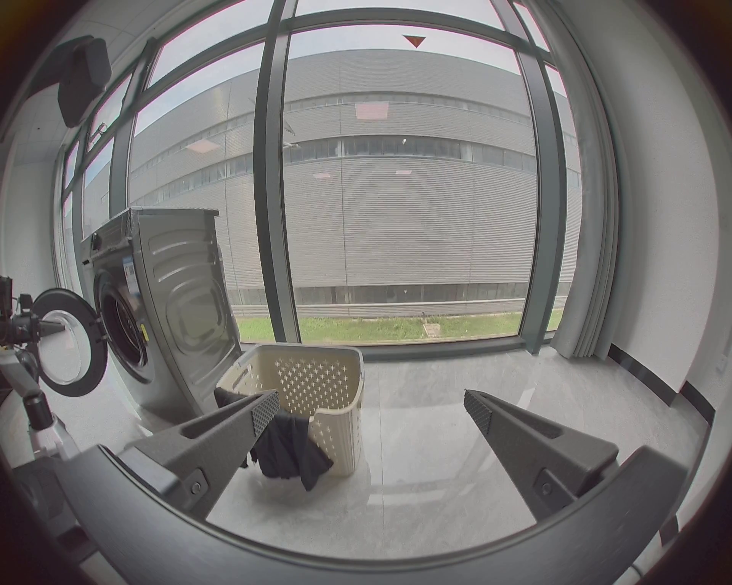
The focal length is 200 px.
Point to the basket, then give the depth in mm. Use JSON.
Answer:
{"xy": [312, 381], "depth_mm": 649}

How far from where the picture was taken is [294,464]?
14.50 inches

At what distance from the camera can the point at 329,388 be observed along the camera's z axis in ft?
2.134

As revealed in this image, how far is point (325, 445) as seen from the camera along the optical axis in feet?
1.362

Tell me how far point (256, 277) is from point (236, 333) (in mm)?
334

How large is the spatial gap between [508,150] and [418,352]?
1.241 metres

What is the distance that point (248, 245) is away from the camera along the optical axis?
3.123 ft

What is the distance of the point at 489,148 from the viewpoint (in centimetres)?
78.3

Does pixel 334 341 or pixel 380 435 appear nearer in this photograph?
pixel 380 435

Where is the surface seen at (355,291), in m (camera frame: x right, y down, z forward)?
(-0.055, -0.005, 1.030)

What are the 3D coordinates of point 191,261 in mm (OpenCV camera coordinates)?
(-619, -109, 559)

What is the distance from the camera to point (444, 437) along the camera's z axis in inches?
23.74

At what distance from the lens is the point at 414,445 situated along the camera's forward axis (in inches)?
23.02

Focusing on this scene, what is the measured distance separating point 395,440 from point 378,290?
2.260ft

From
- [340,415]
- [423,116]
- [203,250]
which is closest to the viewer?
[340,415]

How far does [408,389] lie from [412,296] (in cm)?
47.5

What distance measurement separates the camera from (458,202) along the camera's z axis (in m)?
0.884

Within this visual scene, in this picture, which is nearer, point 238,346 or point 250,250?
point 238,346
